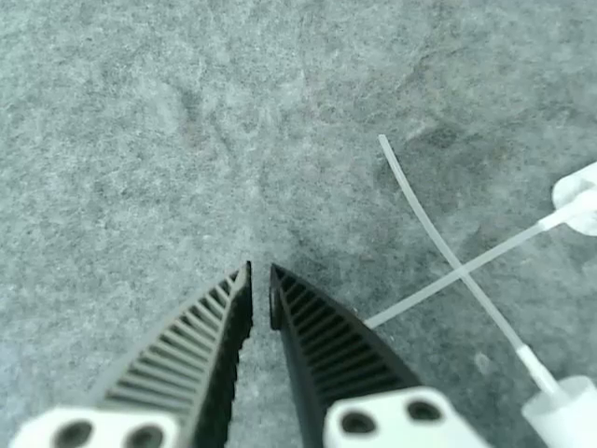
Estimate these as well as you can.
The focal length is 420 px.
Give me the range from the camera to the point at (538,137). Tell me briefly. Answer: The camera is 157 mm from the point at (538,137).
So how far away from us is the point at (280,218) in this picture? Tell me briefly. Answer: I'd say 157 mm.
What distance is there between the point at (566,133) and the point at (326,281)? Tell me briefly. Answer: Close to 104 mm.
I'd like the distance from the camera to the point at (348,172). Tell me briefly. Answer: 159 mm, roughly.
